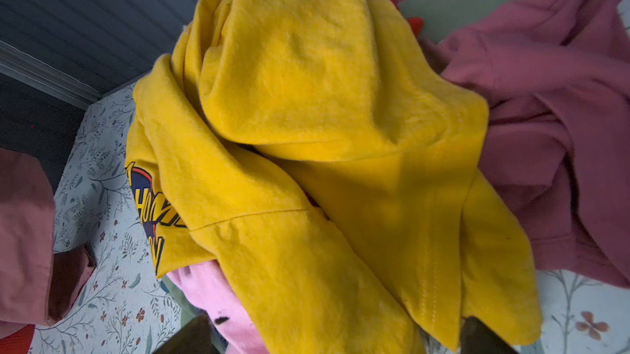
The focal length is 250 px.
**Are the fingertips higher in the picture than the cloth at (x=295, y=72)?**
no

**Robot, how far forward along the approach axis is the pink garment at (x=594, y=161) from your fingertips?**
around 6.1 cm

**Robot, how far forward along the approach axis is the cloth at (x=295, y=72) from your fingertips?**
around 9.2 cm

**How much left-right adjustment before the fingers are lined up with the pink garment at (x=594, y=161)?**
13.8 cm right

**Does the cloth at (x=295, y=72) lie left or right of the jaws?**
left

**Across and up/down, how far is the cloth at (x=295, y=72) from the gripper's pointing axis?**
2.1 cm left, then 7.7 cm up

